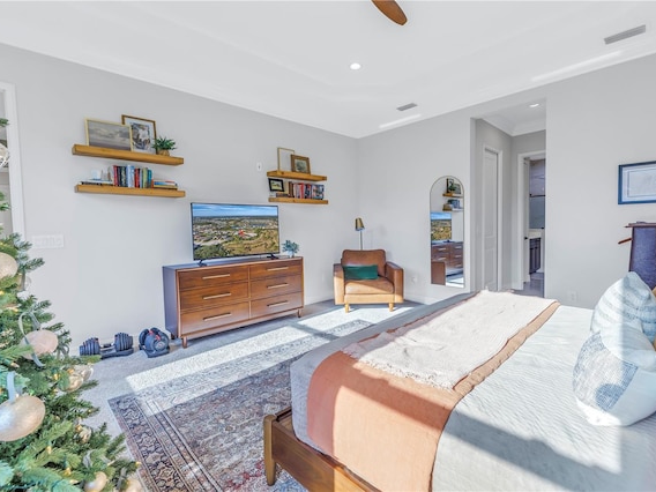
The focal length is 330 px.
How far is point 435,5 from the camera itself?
250cm

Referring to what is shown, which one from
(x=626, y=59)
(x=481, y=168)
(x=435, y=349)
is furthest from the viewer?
(x=481, y=168)

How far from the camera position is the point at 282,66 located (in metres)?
3.44

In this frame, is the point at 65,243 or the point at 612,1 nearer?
the point at 612,1

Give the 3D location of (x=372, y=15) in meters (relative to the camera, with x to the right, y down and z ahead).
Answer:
(0.36, -1.83, 2.61)

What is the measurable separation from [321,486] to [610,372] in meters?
1.07

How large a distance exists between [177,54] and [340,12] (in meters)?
1.63

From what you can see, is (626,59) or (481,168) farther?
(481,168)

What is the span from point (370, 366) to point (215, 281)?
2.54m

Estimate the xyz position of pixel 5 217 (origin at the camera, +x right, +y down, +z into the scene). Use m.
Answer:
(-2.85, -0.25, 3.03)

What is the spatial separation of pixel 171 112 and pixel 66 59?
91 centimetres

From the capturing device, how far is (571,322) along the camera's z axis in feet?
5.89

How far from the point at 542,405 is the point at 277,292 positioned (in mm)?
3261

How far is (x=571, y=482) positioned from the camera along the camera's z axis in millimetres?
779

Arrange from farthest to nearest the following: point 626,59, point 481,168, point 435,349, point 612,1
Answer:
point 481,168
point 626,59
point 612,1
point 435,349

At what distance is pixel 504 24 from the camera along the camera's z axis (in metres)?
2.75

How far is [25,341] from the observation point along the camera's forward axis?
0.88 m

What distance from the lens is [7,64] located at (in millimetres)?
2819

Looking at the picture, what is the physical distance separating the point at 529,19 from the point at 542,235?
5.02m

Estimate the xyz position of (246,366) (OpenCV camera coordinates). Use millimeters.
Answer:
(-679, 1014, 2799)

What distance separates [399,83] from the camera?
3848 mm

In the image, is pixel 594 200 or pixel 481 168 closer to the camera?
pixel 594 200

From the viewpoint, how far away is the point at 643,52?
9.64 feet
